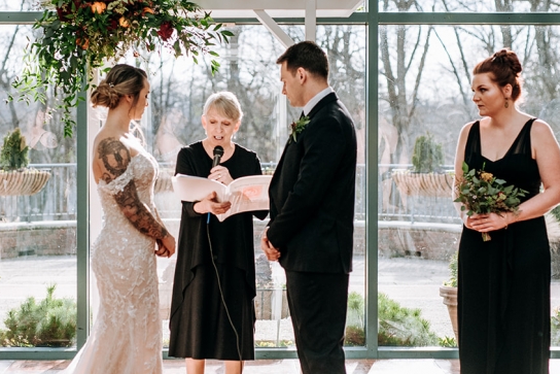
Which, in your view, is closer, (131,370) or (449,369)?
(131,370)

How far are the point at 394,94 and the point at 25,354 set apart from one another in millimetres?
3172

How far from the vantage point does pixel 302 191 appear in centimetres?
416

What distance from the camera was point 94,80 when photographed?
5049 millimetres

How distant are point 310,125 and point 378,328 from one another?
112 inches

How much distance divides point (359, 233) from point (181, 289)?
2200 millimetres

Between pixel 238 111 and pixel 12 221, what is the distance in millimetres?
2459

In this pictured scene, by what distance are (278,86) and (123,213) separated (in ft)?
8.71

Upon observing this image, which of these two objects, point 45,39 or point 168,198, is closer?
point 45,39

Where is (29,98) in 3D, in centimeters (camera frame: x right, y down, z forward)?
(-177, -63, 655)

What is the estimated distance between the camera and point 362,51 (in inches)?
266

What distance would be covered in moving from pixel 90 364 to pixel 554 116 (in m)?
4.04

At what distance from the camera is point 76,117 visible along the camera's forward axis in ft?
21.4

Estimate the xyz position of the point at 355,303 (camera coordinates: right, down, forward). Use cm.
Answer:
(52, 81, 670)

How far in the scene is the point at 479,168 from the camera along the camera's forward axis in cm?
458

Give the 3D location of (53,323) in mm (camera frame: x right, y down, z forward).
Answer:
(-1596, 957, 6565)

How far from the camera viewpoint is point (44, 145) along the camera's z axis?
6.59 m

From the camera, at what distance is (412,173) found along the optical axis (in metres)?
6.77

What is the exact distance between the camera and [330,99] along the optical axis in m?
4.29

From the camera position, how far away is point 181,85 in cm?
673

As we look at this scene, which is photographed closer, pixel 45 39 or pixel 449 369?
pixel 45 39
